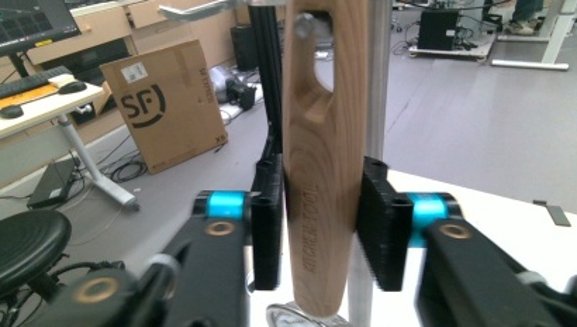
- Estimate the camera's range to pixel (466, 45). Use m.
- 2.78 metres
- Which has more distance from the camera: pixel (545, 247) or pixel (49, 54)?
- pixel (49, 54)
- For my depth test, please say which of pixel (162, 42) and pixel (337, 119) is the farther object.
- pixel (162, 42)
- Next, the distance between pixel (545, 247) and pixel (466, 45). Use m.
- 2.90 metres
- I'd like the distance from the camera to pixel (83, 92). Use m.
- 1.27 metres
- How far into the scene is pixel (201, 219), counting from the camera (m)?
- 0.08 metres
